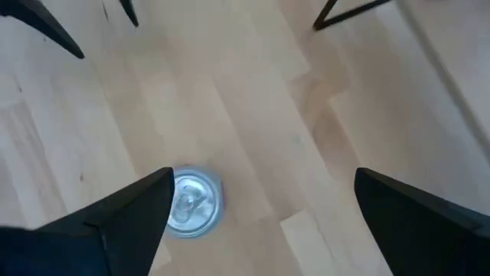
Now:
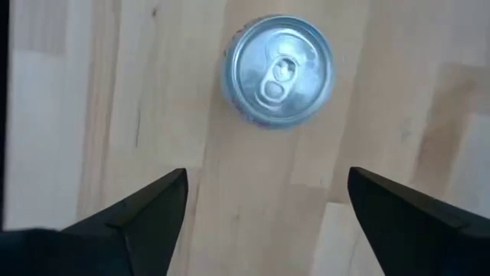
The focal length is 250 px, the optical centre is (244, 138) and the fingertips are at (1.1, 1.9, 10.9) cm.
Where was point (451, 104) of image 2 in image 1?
[313, 101]
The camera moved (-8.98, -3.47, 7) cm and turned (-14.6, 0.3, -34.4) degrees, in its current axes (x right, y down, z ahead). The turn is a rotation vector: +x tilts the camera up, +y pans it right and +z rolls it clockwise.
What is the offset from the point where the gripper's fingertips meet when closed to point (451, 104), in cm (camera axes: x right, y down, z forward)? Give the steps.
Match in image 1: (313, 101)
Lens distortion: small
Without the rotation = (313, 101) rotated by (14.6, -0.3, 34.4) degrees = (343, 85)
Disparity in x = 343 - 451 = -108 px
Pixels from centre = 343 - 244 = 99 px
Depth = (focal length * move right - pixels from centre * move ahead) / disparity = (250 * (-8.98) - 99 * 7) / (-108) = (-2245 - 693) / (-108) = -2938 / (-108) = 27.2 cm
Right of the camera: about 22.9 cm
Down from the camera: about -3.7 cm
From the fingertips = (right, down, depth) - fingertips = (22.9, -3.7, 27.2) - (1.1, 1.9, 10.9) = (21.8, -5.6, 16.3) cm
Is that point where the fingertips would close? no
